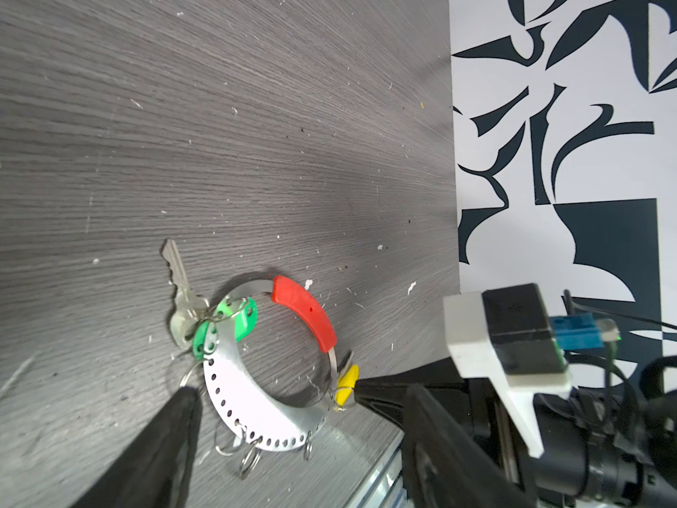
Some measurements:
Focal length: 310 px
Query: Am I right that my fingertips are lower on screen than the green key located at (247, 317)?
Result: yes
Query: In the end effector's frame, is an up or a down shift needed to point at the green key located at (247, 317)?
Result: down
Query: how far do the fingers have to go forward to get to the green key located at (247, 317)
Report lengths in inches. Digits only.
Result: 3.6
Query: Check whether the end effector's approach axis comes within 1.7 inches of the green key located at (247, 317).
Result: no
